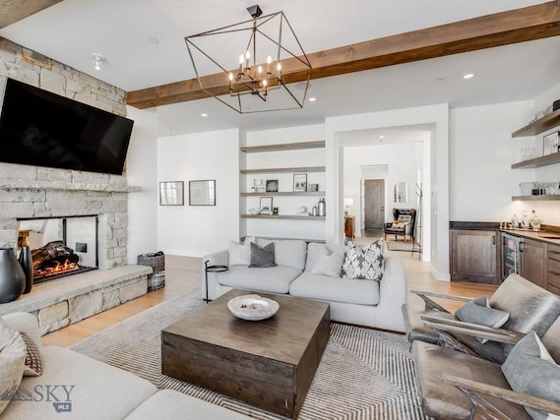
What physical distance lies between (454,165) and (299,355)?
468cm

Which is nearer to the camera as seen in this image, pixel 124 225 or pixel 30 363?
pixel 30 363

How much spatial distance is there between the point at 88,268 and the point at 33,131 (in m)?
1.85

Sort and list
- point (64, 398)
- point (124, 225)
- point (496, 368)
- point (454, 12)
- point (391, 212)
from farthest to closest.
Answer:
1. point (391, 212)
2. point (124, 225)
3. point (454, 12)
4. point (496, 368)
5. point (64, 398)

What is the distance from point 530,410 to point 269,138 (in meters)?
5.59

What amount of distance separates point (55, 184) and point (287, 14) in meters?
2.97

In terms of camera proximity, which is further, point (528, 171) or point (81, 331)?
point (528, 171)

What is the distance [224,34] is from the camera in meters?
2.64

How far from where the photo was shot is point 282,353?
1.73 metres

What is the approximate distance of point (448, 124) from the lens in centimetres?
457

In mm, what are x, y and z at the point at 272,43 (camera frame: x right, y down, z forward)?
(-85, -1691, 2827)

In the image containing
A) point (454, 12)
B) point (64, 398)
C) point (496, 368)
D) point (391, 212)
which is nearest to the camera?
point (64, 398)

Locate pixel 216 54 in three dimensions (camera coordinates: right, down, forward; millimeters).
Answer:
(-701, -1693, 3004)

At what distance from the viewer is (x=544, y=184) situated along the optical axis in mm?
4270

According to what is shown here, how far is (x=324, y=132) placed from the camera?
223 inches

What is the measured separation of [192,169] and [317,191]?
3.05m

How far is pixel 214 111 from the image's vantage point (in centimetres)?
492

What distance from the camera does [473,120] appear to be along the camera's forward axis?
485cm

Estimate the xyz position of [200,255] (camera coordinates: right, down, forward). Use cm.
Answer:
(-191, 108, 657)

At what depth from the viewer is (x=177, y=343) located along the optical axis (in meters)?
1.96

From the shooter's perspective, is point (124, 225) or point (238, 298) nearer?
point (238, 298)

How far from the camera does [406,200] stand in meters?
9.79

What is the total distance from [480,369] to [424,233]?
536 cm
